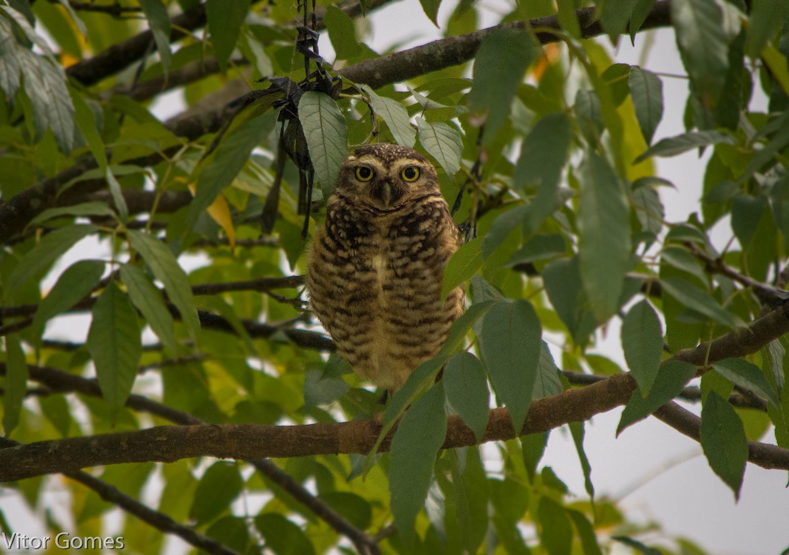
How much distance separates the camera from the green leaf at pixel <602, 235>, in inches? 34.0
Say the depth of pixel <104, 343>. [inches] 48.2
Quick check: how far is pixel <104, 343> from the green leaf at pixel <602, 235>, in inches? 22.5
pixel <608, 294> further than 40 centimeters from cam yes
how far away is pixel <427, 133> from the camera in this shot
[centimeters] 113.8
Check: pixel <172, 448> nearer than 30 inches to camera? no
